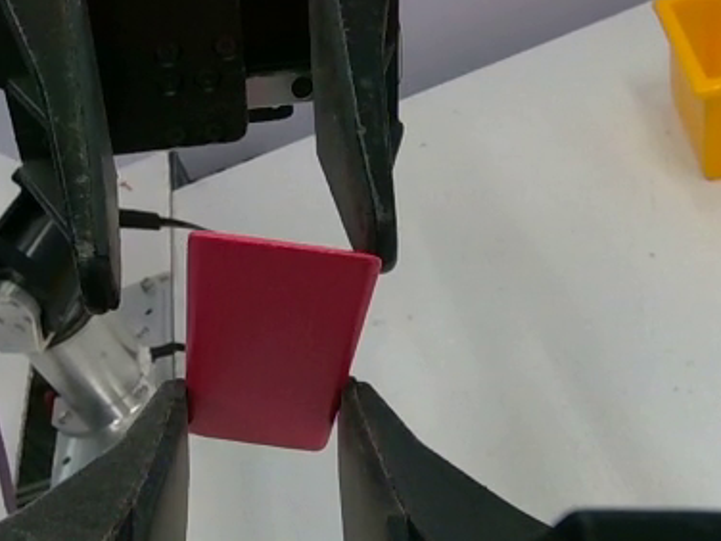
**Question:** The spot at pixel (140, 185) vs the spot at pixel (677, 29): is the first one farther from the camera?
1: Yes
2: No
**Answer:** 1: Yes

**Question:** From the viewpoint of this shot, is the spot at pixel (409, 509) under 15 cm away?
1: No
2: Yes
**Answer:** 2: Yes

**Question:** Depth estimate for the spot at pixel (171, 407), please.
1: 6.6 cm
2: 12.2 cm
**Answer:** 2: 12.2 cm

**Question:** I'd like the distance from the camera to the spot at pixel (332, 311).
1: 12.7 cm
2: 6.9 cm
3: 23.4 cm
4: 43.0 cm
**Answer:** 1: 12.7 cm

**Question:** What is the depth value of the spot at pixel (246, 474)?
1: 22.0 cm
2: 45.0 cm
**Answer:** 2: 45.0 cm

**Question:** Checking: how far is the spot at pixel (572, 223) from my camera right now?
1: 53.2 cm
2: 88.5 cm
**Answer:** 1: 53.2 cm

